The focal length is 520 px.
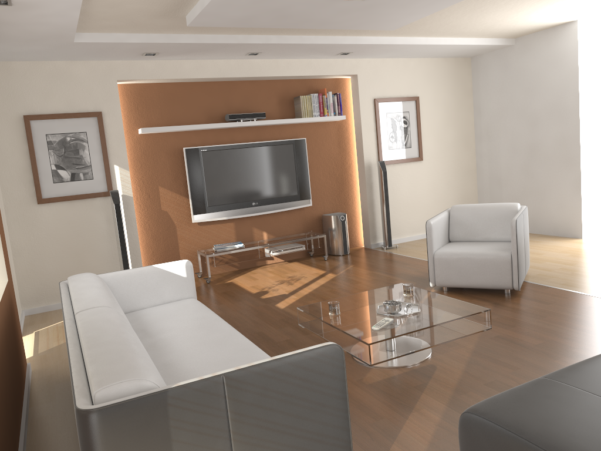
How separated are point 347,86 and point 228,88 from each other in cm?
168

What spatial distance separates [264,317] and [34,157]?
2.86 metres

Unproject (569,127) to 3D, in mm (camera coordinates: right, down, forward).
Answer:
(3273, -1191, 6345)

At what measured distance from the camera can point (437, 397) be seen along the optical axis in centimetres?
278

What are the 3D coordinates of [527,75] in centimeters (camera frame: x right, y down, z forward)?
(296, -195, 676)

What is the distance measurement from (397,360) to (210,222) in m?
3.61

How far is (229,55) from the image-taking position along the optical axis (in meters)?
5.79

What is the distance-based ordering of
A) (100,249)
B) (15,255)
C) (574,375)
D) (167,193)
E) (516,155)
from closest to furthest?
(574,375) < (15,255) < (100,249) < (167,193) < (516,155)

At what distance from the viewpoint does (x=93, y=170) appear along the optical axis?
5.46 m

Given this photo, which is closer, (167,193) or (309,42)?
(309,42)

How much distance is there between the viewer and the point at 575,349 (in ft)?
10.6

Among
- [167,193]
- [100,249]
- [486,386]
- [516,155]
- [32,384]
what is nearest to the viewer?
[486,386]

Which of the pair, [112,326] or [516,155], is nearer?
[112,326]

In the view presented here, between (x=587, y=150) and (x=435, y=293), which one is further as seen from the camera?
(x=587, y=150)

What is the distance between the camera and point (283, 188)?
661cm

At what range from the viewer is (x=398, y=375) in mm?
3088

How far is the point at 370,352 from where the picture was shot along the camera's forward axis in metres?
2.83

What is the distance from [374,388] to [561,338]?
4.52 feet

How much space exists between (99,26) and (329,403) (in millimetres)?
3912

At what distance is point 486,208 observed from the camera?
4.98 m

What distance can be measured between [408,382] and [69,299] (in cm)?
202

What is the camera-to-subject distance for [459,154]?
25.0 ft

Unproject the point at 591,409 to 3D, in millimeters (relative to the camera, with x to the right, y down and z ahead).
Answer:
(1045, 658, 1867)
